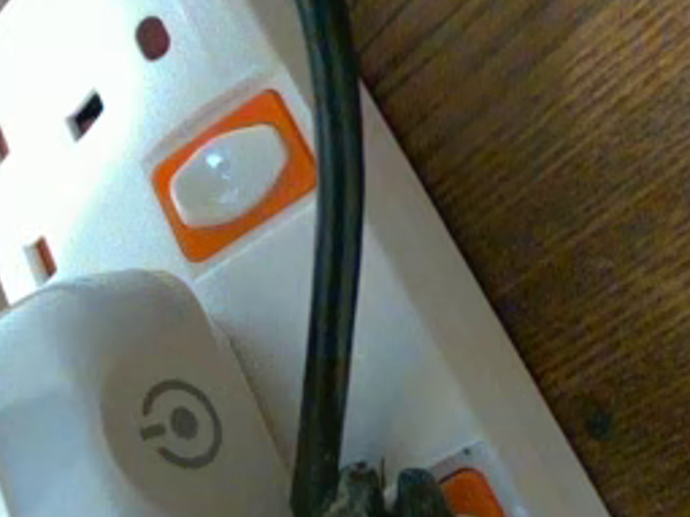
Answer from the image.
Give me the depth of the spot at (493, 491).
101 millimeters
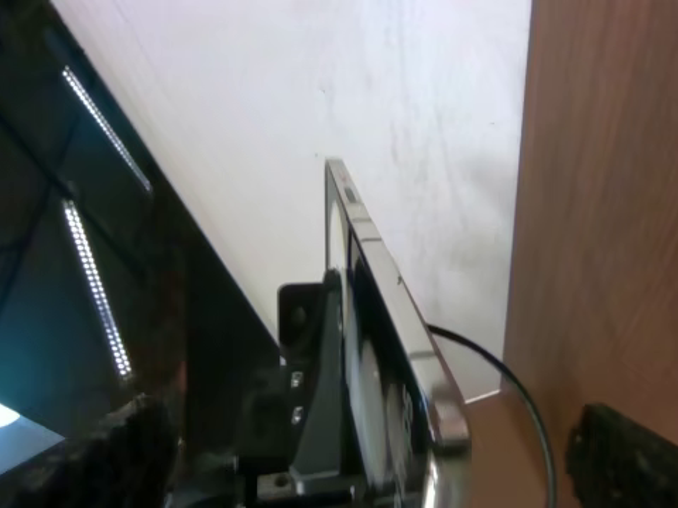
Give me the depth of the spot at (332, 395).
180 millimeters
